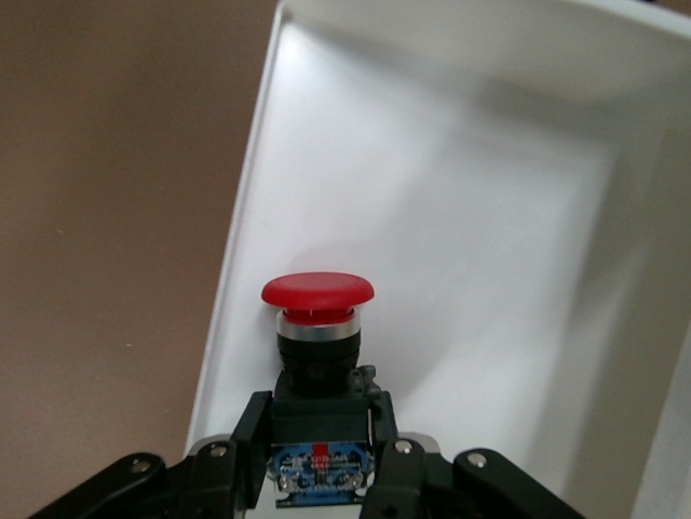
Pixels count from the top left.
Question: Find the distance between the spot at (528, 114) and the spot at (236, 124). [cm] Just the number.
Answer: 20.5

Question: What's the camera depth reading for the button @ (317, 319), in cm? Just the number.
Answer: 12.7

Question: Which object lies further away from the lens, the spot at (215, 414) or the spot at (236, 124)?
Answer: spot at (236, 124)

